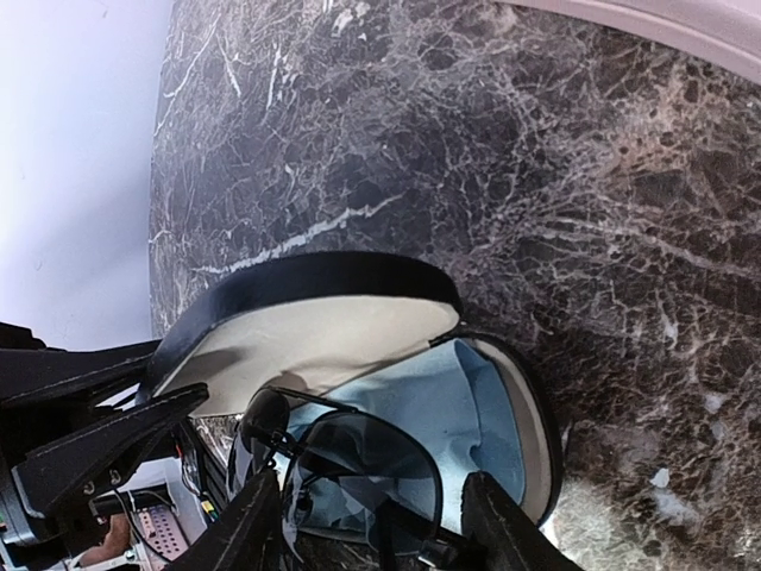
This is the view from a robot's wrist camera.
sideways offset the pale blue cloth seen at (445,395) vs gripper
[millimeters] It's 21 millimeters to the right.
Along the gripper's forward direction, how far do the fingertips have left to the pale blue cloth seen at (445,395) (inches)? It's 1.0 inches.
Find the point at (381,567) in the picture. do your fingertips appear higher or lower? The fingertips are higher in the picture.
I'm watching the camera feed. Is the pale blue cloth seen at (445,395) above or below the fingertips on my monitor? In the picture, the pale blue cloth seen at (445,395) is above the fingertips.
